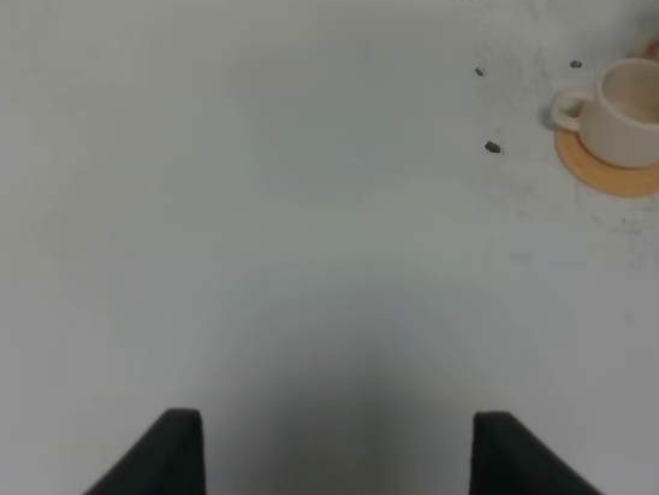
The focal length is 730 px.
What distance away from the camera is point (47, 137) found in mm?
418

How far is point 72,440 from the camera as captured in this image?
328 millimetres

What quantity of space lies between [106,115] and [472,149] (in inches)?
8.53

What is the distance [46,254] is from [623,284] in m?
0.304

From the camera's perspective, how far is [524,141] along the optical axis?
17.46 inches

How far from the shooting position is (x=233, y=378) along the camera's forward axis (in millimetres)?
349

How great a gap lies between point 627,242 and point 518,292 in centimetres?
7.3

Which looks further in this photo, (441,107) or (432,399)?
(441,107)

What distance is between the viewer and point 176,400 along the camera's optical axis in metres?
0.341

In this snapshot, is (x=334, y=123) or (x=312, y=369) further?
(x=334, y=123)

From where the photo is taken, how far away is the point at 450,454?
1.105 ft

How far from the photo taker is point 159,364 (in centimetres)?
35.0

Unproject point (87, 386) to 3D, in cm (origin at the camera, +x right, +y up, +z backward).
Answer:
(-11.3, -6.5, -34.1)

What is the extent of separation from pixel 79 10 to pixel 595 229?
348mm

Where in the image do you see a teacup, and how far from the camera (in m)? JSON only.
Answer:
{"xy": [636, 110], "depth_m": 0.441}

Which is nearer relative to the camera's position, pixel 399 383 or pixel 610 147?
pixel 399 383

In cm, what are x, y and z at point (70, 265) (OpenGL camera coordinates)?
(-13.3, -0.9, -37.5)

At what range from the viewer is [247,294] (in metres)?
0.373
